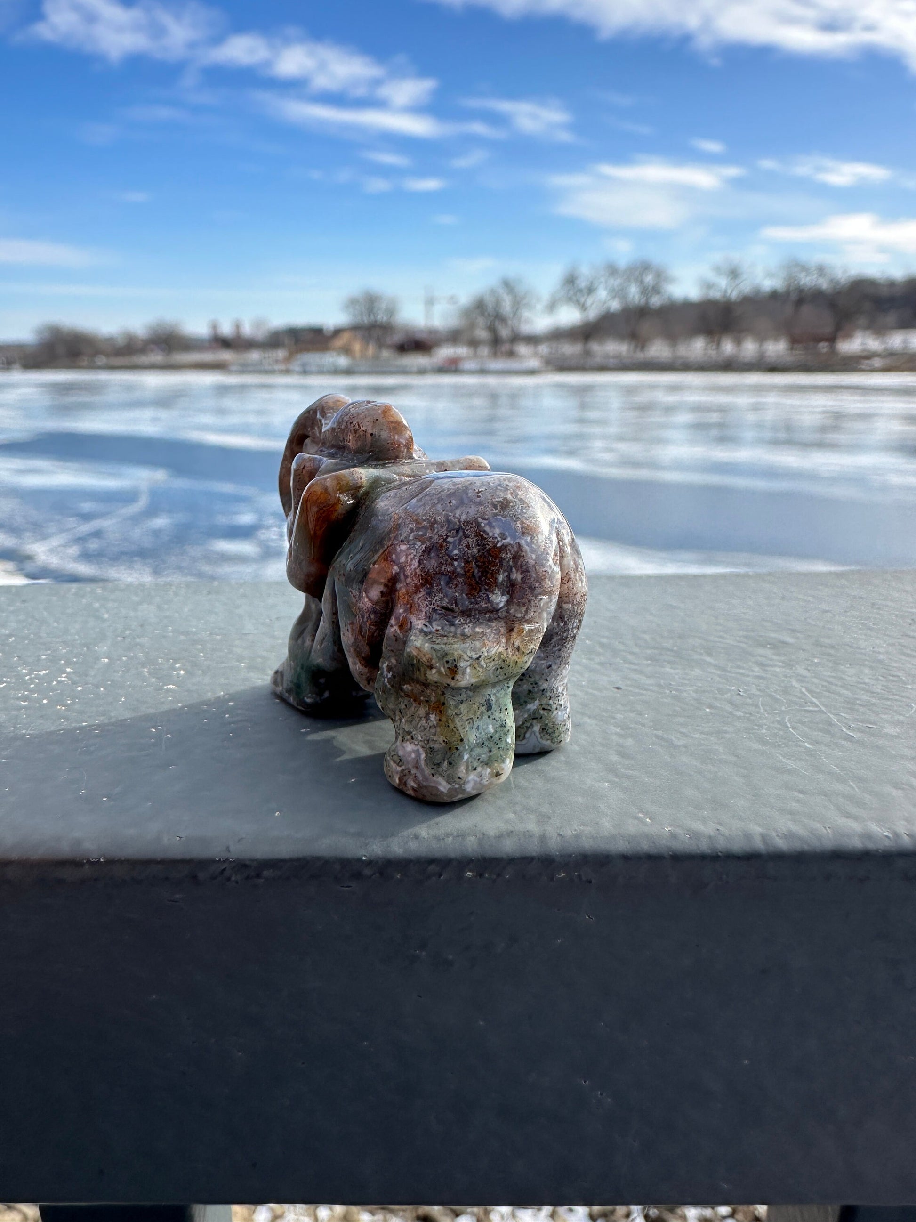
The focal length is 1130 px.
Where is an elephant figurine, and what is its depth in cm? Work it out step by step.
Pixel: (426, 596)
Edge pixels: (324, 399), (510, 769)
Size in the image = sqrt((510 - 324)**2 + (769 - 399)**2) = 414 px
Real size ~ 4.2 cm
Distance = focal length * real size / size in the image = 1130 * 4.2 / 414 = 11.5 cm
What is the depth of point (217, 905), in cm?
10.8
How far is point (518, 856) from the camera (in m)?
0.107
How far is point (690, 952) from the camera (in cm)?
11.1
